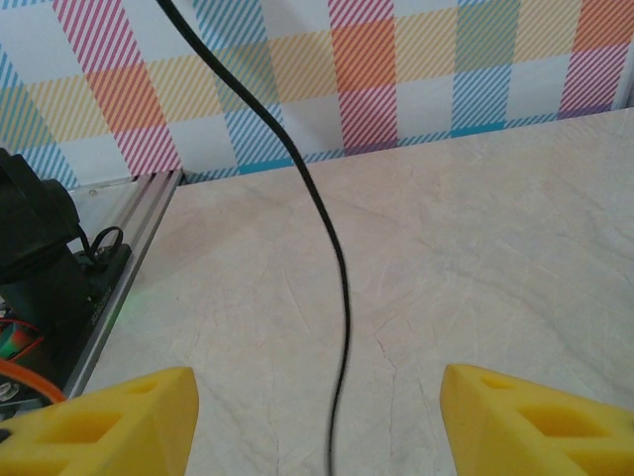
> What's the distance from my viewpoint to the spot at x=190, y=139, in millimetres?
598 mm
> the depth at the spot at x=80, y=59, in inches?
21 in
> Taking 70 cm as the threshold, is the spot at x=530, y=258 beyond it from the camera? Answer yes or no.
No
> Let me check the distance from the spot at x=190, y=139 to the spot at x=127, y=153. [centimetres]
10 cm
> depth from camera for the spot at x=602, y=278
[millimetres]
305 mm
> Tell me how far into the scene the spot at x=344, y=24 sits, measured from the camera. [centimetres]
52 cm
